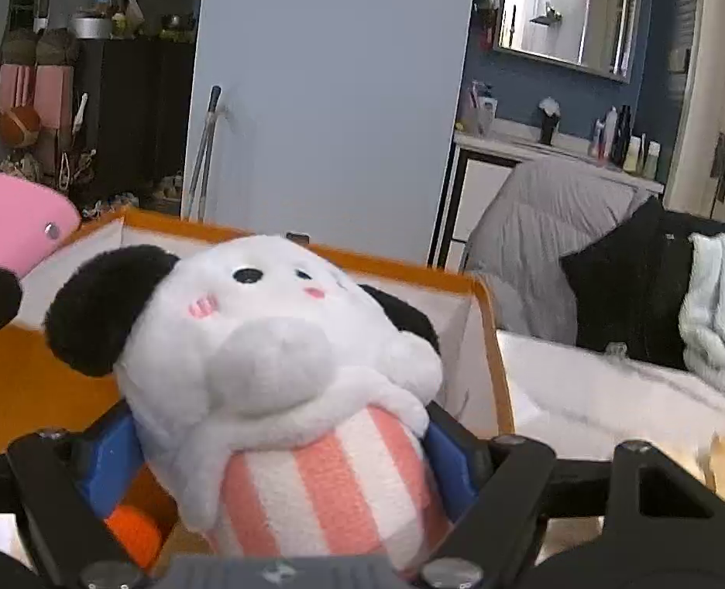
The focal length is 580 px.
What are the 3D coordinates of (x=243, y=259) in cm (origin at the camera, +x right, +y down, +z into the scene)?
(-2.6, -0.8, 12.6)

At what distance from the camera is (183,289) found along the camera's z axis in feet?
0.391

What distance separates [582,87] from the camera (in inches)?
86.00

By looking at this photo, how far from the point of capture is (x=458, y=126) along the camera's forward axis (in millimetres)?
2062

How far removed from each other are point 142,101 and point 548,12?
87.04 inches

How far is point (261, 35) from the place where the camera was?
1771mm

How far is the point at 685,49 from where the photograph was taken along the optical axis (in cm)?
169.9

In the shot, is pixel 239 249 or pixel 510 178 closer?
pixel 239 249

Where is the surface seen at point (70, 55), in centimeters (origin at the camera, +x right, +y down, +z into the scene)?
(-141.8, -119.0, 243.8)

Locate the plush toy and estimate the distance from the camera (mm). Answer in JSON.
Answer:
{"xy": [285, 368], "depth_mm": 103}

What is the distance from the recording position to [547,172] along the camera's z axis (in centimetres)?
99.6

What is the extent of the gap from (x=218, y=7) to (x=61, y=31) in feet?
4.132

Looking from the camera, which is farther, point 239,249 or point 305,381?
point 239,249

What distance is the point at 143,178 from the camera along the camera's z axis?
323.9 centimetres

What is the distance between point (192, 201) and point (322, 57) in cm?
66.4

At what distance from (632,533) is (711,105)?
2033 millimetres

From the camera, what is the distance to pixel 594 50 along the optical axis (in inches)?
84.90

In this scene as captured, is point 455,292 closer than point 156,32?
Yes
